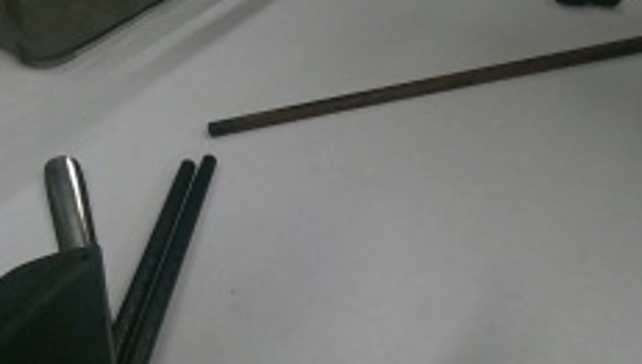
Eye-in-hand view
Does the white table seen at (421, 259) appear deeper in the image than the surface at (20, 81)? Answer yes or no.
no
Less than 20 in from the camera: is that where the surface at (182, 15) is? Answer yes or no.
yes
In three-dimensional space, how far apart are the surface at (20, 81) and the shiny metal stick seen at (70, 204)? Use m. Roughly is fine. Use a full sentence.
The 3D distance between the surface at (20, 81) and the shiny metal stick seen at (70, 204) comes to 0.06 m.
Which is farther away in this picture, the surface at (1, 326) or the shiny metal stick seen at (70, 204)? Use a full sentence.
Of the surface at (1, 326) and the shiny metal stick seen at (70, 204), the one farther from the camera is the shiny metal stick seen at (70, 204).
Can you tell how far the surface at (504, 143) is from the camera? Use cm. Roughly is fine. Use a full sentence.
The surface at (504, 143) has a depth from the camera of 21 cm.
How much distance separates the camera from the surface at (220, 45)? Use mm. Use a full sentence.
The camera is separated from the surface at (220, 45) by 227 mm.
